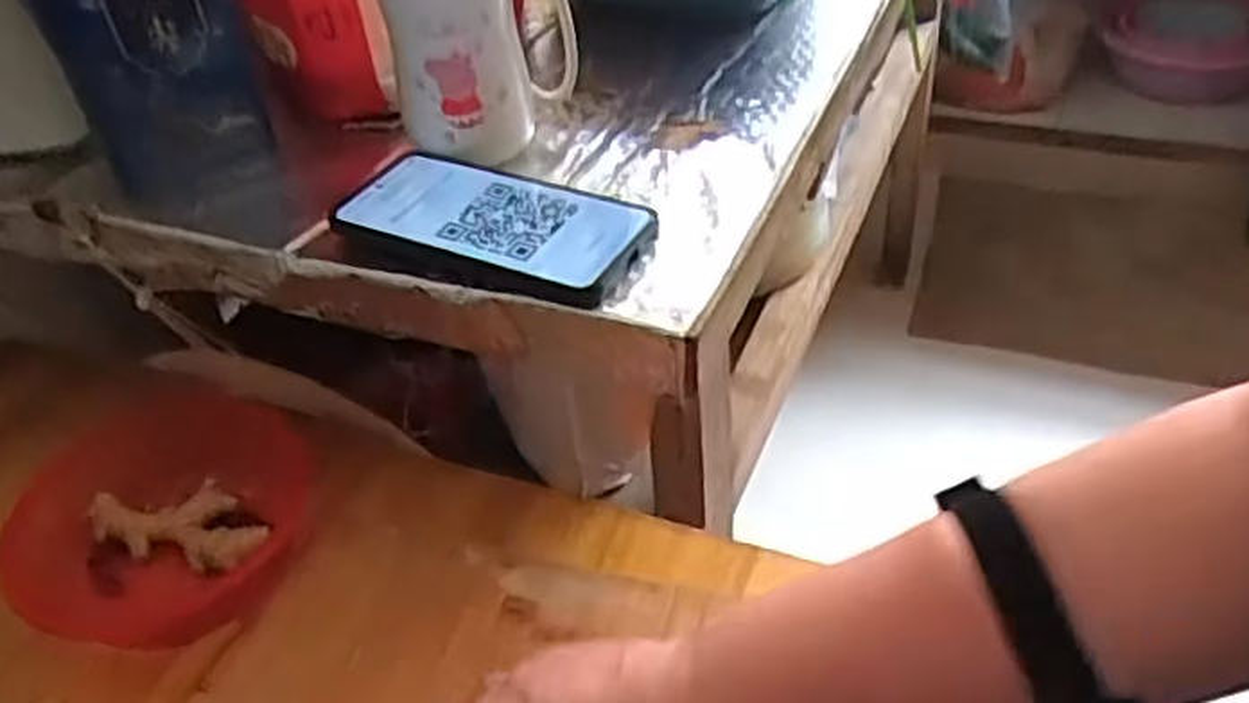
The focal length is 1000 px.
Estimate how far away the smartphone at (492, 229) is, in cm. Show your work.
Edge pixels: (349, 194), (631, 265)
Real size parallel to the image plane ~ 15.2 cm
Apparent size = sqrt((631 - 349)**2 + (265 - 194)**2) = 291 px
Distance = focal length * real size / apparent size = 1000 * 15.2 / 291 = 52.2 cm
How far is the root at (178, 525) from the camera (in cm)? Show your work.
Edge pixels: (88, 510), (269, 535)
Real size parallel to the image plane ~ 11.5 cm
Apparent size = sqrt((269 - 88)**2 + (535 - 510)**2) = 183 px
Distance = focal length * real size / apparent size = 1000 * 11.5 / 183 = 62.8 cm
